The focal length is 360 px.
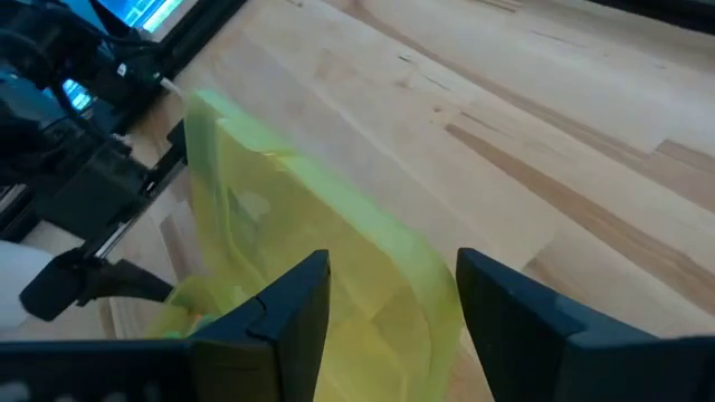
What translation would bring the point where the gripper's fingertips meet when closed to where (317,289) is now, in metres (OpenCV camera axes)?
(-0.022, 0.002, -0.025)

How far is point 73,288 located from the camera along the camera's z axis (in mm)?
246

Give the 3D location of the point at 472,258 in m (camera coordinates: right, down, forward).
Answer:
(0.028, 0.015, 0.096)

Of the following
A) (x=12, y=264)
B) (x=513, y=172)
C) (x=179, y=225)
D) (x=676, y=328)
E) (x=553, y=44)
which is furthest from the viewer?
(x=12, y=264)

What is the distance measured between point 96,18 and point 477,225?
0.566m

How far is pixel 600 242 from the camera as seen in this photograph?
0.661ft

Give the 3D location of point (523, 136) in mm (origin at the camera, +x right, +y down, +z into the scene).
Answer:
(108, -44, 246)

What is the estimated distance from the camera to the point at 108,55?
18.36 inches

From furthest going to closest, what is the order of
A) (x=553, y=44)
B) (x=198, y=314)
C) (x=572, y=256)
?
1. (x=198, y=314)
2. (x=553, y=44)
3. (x=572, y=256)

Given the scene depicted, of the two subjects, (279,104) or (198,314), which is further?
(279,104)

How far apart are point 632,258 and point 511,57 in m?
0.167

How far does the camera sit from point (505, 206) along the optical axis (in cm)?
23.4

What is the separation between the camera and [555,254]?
20.9cm

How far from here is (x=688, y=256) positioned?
0.596 feet

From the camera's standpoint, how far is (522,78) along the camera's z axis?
264 millimetres

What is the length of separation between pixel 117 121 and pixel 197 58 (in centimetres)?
14.3

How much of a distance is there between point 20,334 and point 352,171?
1.538ft

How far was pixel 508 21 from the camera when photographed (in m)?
0.290

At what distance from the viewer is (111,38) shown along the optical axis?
0.466 metres

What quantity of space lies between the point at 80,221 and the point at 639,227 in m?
0.338

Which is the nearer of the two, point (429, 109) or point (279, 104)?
point (429, 109)

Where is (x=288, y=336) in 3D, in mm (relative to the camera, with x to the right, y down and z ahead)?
(-14, 24, 64)

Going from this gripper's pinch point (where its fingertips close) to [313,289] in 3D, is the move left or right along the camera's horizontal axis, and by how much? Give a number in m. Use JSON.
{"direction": "left", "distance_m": 0.022}

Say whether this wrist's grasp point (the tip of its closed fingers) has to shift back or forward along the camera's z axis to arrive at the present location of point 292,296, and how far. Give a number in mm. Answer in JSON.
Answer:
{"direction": "back", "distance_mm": 36}

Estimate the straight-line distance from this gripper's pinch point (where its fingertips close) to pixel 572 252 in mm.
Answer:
145

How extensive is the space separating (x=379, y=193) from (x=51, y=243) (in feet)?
1.615

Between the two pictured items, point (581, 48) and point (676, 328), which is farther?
point (581, 48)
